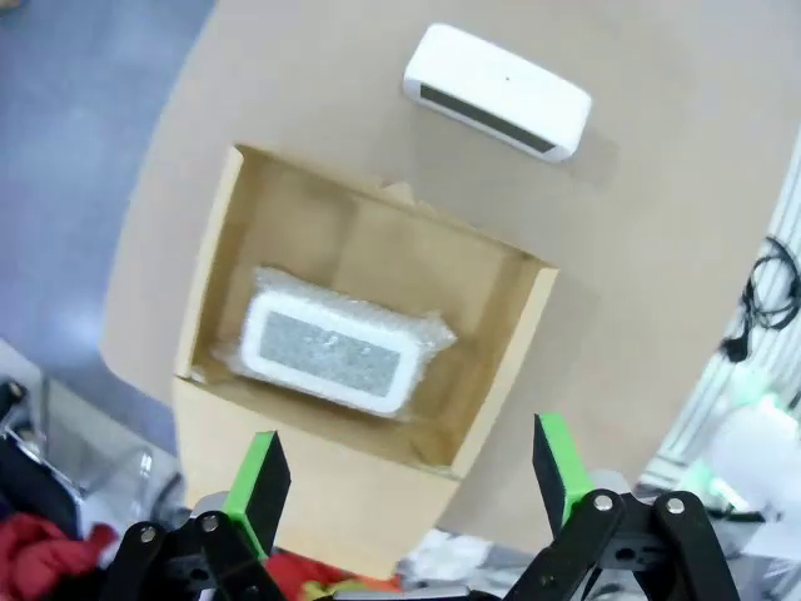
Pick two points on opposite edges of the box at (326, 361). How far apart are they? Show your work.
True span ≈ 24.2 cm
Edges: (186, 313), (494, 419)
Span in pixels = √((494 − 186)² + (419 − 313)²) = 326 px
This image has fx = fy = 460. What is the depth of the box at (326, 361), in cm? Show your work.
Depth = focal length × true span ÷ span in pixels = 460 × 24.2 ÷ 326 = 34.1 cm
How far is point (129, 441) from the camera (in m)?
1.474
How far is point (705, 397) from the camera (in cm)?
55.4
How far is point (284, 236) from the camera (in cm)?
38.7
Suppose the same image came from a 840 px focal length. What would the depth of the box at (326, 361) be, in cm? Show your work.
Depth = focal length × true span ÷ span in pixels = 840 × 24.2 ÷ 326 = 62.4 cm
